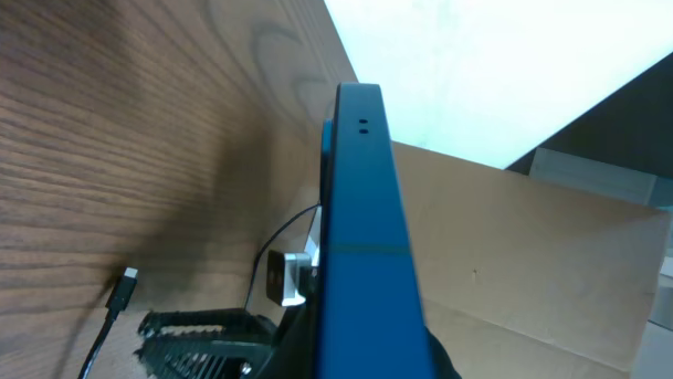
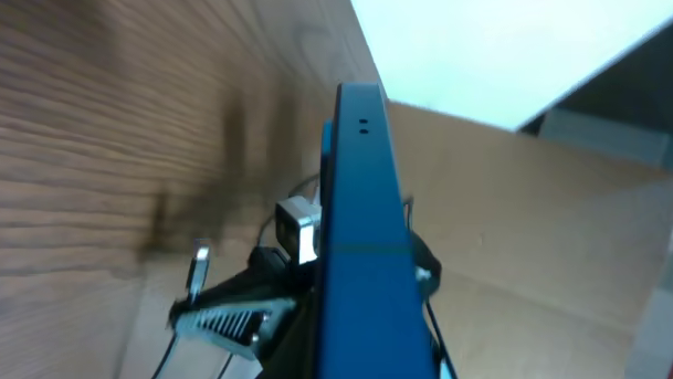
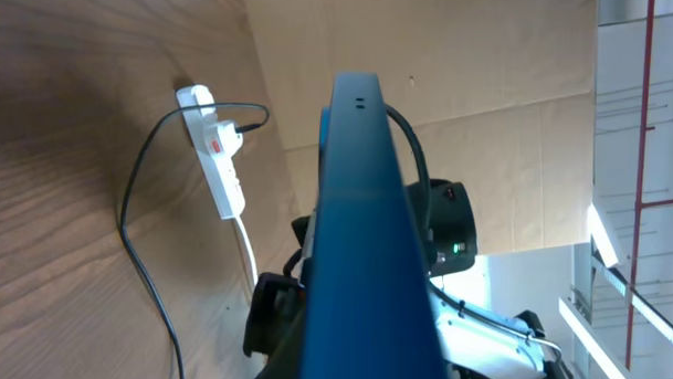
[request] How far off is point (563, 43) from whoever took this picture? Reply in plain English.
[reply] The distance from the camera to point (563, 43) comes out to 79.7 centimeters.
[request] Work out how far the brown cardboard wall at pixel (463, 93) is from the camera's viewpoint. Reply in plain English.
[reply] The z-distance from the camera to the brown cardboard wall at pixel (463, 93) is 86.7 centimeters.
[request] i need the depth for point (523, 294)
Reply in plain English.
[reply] The camera is separated from point (523, 294) by 360.0 centimeters.
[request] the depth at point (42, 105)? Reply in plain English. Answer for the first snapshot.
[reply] The range from the camera to point (42, 105) is 17.2 centimeters.
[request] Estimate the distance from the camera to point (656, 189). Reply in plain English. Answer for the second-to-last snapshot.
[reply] The distance from the camera to point (656, 189) comes out to 84.5 centimeters.
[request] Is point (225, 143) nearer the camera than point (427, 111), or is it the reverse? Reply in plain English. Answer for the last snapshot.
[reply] Comparing point (225, 143) and point (427, 111), the smaller distance from the camera belongs to point (225, 143).
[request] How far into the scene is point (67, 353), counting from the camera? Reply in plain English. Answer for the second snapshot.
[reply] The distance from the camera to point (67, 353) comes out to 22.8 centimeters.
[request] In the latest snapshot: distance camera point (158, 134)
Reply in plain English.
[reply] Point (158, 134) is at a depth of 46.0 centimeters.
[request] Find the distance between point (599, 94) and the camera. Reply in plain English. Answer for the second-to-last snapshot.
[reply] The distance from the camera to point (599, 94) is 78.9 centimeters.
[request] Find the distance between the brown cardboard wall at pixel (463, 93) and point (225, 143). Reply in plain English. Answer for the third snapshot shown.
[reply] Taking depth into account, the brown cardboard wall at pixel (463, 93) and point (225, 143) are 60.5 centimeters apart.
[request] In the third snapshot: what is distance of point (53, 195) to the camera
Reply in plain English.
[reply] The distance from the camera to point (53, 195) is 30.4 centimeters.
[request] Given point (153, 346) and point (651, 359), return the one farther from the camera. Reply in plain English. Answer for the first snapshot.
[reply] Out of point (153, 346) and point (651, 359), the one further from the camera is point (651, 359).
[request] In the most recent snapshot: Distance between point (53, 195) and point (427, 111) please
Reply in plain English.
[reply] The vector from point (53, 195) to point (427, 111) has a length of 77.8 centimeters.
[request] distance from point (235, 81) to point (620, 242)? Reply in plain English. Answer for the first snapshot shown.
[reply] As the crow flies, point (235, 81) to point (620, 242) is 101.2 centimeters.
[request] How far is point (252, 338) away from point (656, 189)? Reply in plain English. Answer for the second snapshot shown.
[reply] As the crow flies, point (252, 338) to point (656, 189) is 102.5 centimeters.
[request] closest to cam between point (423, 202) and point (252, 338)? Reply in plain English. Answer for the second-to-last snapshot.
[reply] Weighing point (423, 202) against point (252, 338) for camera distance, the nearer is point (252, 338).
